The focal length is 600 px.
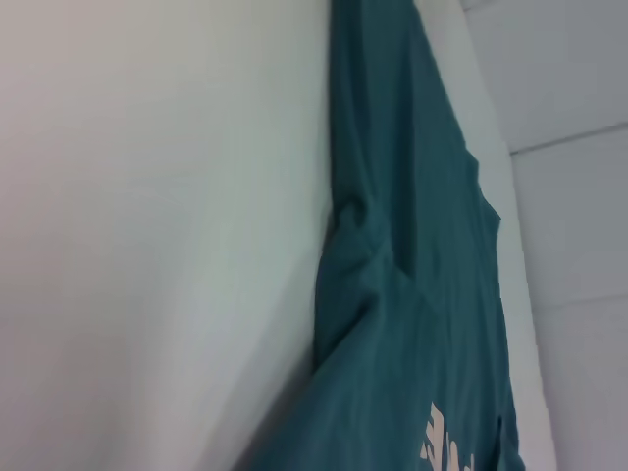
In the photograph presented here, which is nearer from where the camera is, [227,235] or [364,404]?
[227,235]

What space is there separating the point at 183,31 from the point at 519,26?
1.011 metres

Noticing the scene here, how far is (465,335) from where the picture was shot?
57.0 cm

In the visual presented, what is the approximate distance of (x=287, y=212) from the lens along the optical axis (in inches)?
11.50

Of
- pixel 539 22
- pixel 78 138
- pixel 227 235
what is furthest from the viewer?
pixel 539 22

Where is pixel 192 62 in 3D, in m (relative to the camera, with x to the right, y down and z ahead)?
(-0.046, -0.071, 0.242)

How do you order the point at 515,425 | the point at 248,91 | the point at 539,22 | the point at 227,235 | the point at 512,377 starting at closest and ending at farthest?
the point at 227,235 → the point at 248,91 → the point at 515,425 → the point at 512,377 → the point at 539,22

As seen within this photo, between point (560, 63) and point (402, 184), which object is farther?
point (560, 63)

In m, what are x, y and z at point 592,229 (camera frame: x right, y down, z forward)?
(0.538, -0.019, 1.143)

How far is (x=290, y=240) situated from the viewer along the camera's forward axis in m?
0.289

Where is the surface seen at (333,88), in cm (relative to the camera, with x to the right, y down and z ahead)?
(1.6, -9.8, 38.9)

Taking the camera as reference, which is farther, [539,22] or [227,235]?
[539,22]

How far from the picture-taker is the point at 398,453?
0.327 meters

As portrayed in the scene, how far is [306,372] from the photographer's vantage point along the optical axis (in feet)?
0.901

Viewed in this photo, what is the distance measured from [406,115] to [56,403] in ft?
1.434

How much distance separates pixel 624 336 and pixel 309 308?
89.9cm

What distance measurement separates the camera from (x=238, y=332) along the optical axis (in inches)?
9.10

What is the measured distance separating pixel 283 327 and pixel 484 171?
74.8 centimetres

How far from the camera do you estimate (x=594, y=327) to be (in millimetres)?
1041

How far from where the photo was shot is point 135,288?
0.186 m

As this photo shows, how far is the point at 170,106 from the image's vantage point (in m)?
0.222

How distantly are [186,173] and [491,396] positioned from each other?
0.453m

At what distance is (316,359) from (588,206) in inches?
41.21
